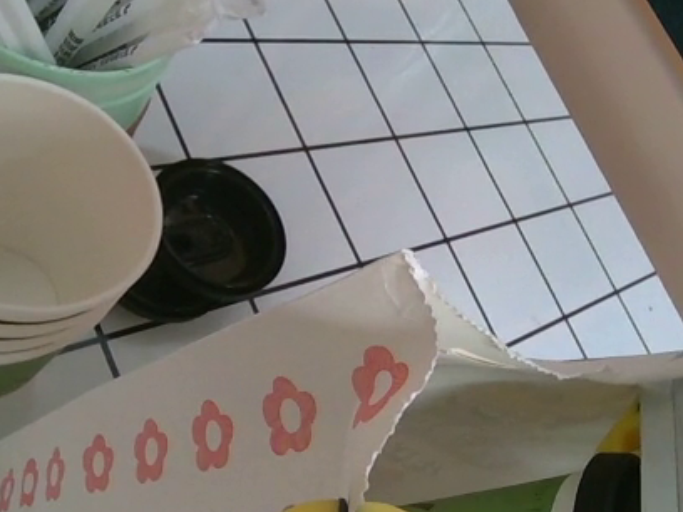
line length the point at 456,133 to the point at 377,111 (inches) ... 3.6
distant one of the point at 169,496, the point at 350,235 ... point at 350,235
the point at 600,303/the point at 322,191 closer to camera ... point at 322,191
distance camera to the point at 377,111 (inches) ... 22.9
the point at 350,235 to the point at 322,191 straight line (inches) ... 1.5
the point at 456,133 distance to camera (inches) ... 24.8
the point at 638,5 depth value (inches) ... 29.7
